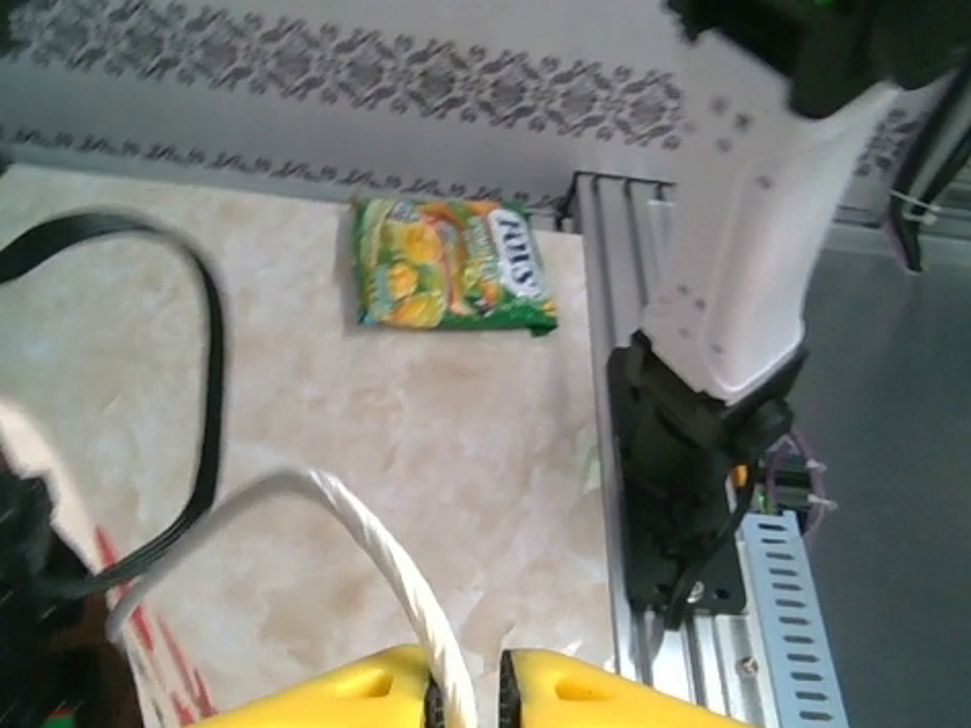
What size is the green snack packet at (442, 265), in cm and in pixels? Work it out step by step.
True size ≈ 14.0 cm
Edge pixels: (356, 263), (542, 268)
Size in the image = sqrt((542 - 356)^2 + (268 - 263)^2) = 186 px
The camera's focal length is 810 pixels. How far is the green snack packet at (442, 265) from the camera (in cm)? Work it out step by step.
Depth = focal length * true size / size in the image = 810 * 14.0 / 186 = 61.0 cm
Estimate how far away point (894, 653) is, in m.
0.473
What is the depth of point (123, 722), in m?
0.173
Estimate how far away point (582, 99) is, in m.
0.669
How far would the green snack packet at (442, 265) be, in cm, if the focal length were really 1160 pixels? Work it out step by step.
Depth = focal length * true size / size in the image = 1160 * 14.0 / 186 = 87.3 cm
